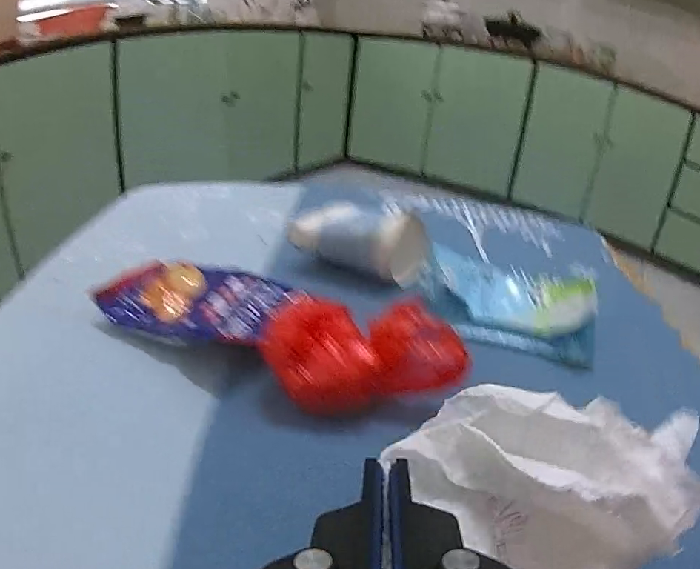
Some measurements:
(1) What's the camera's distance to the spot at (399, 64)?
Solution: roughly 2.11 m
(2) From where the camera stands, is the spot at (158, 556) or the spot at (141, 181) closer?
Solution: the spot at (158, 556)
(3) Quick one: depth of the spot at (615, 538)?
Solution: roughly 0.10 m
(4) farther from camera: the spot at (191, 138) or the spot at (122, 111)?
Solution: the spot at (191, 138)
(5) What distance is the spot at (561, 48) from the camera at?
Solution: roughly 1.75 m
